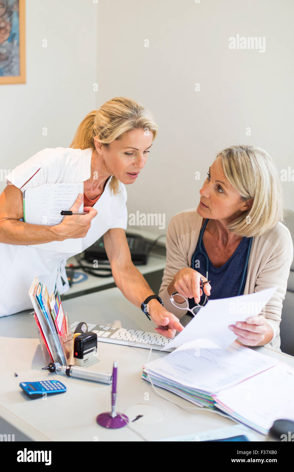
The spiral notebook located at <50, 211> lies at a distance from the white keyboard located at <128, 337> of about 0.43 m.
The camera's distance to point <235, 326> comes out to 1.66 m.
The distance from the camera to the pen holder stand is 1.60 m.
Between the purple pen located at <112, 415> and the white keyboard located at <128, 337>, the lens is nearest to the purple pen.
